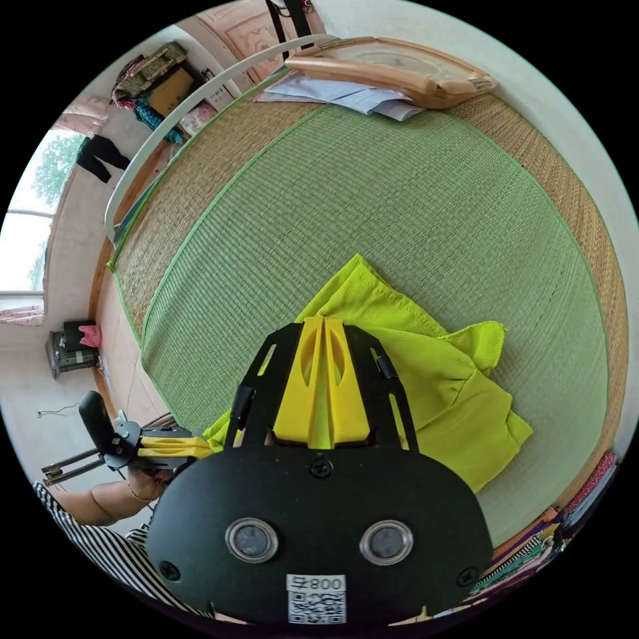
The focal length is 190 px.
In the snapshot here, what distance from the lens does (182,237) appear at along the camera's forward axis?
36.0 cm

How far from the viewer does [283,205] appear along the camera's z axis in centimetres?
29.8

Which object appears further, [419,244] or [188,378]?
[188,378]

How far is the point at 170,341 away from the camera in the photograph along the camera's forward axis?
0.371 m

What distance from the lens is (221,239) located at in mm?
330

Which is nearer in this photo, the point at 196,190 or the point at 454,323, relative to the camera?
the point at 454,323

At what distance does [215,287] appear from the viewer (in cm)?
33.5

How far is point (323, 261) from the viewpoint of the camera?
288mm

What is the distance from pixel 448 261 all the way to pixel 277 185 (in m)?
0.338

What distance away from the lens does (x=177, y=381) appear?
1.218 ft

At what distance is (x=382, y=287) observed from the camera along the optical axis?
23.7cm

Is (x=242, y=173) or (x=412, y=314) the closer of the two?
(x=412, y=314)

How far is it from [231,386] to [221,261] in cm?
24.8

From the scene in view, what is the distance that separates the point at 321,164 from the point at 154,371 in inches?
25.17

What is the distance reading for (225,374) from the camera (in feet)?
1.110

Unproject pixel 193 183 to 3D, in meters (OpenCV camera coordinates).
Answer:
(-0.341, -0.394, 0.354)

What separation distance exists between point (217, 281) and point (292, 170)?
0.878 feet

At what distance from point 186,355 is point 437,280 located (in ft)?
1.687

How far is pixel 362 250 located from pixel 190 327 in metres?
0.378

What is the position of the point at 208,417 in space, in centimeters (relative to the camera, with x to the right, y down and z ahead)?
(-24.8, 20.7, 35.5)

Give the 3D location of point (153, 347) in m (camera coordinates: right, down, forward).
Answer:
(-0.436, 0.056, 0.382)
